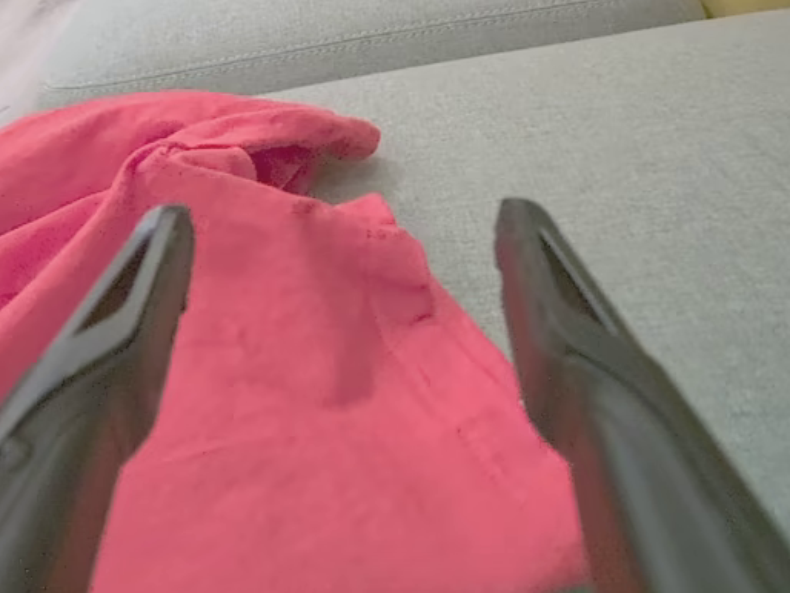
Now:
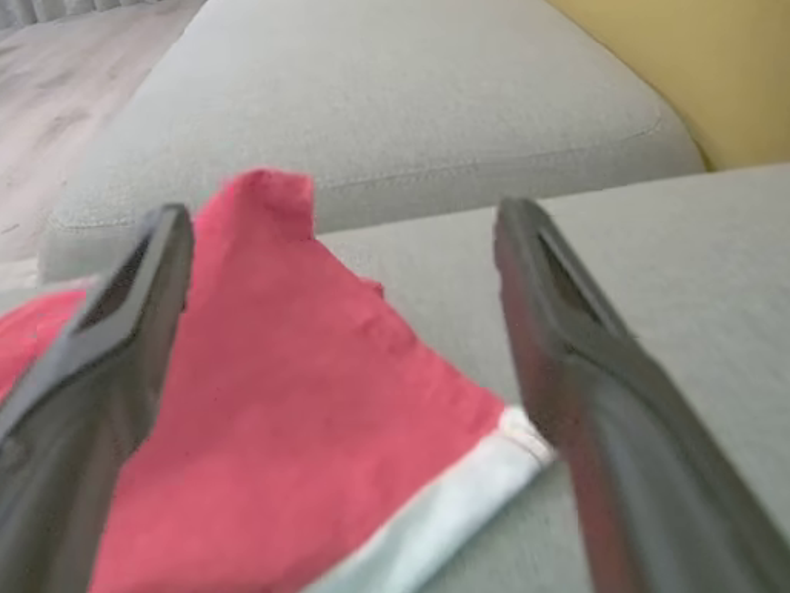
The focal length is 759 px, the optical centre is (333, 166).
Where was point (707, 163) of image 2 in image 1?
[709, 11]
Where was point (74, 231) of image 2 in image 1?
[62, 91]
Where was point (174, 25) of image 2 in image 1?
out of view
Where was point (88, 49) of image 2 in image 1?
out of view
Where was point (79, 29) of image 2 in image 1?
out of view
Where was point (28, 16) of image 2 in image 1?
out of view
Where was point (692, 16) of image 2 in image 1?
out of view
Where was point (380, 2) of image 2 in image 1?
out of view
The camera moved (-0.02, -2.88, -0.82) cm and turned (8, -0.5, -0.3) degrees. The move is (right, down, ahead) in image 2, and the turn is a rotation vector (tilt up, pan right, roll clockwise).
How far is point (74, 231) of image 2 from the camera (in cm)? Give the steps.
In image 1: (62, 91)
Lens distortion: small
Without the rotation = (62, 91) rotated by (-8, 0.5, 0.3) degrees = (71, 196)
Parallax in y = 196 − 231 = -35 px
Pixels from centre = 196 − 166 = 30 px
Depth = (focal length × move down − pixels from centre × move ahead) ÷ parallax = (759 × (-2.88) − 30 × (-0.82)) ÷ (-35) = (-2185.92 − (-24.6)) ÷ (-35) = -2161.32 ÷ (-35) = 61.8 cm
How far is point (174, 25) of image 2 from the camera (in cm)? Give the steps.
In image 1: out of view, so can't triangulate
Estimated depth ≈ 294.8 cm
